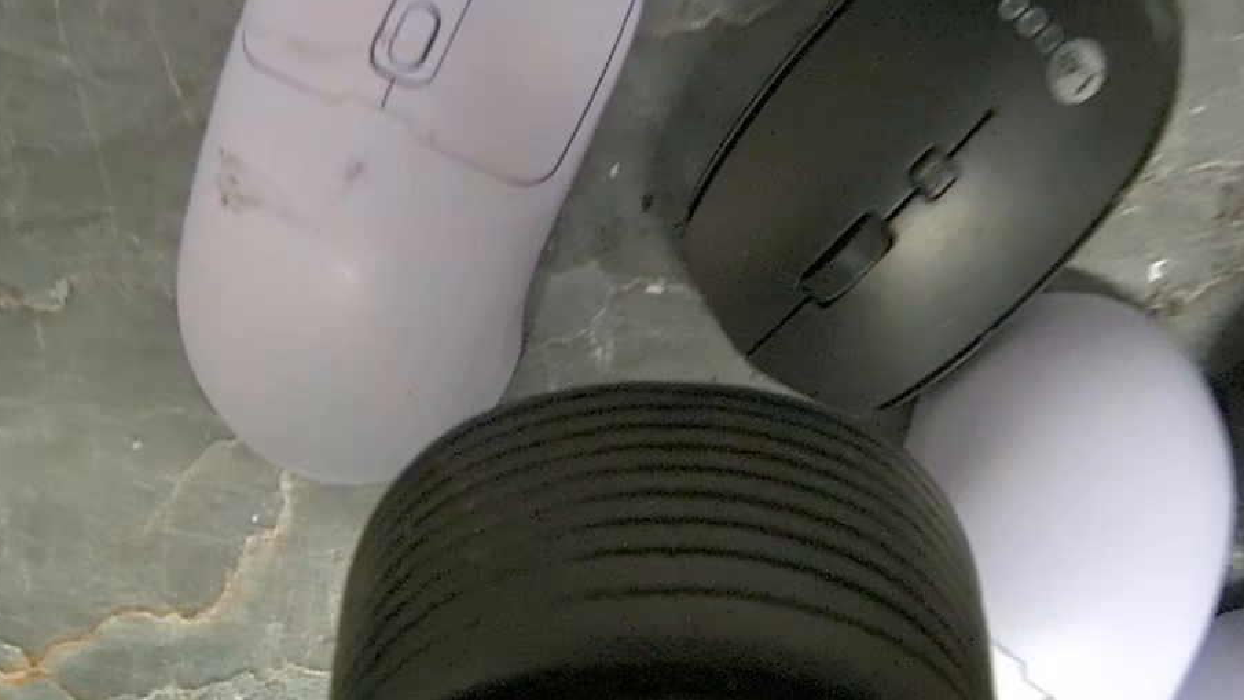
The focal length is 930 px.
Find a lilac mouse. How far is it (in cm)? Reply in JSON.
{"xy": [399, 129], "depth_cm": 13.6}
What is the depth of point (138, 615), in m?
0.175
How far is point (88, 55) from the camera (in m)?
0.168
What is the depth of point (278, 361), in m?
0.146
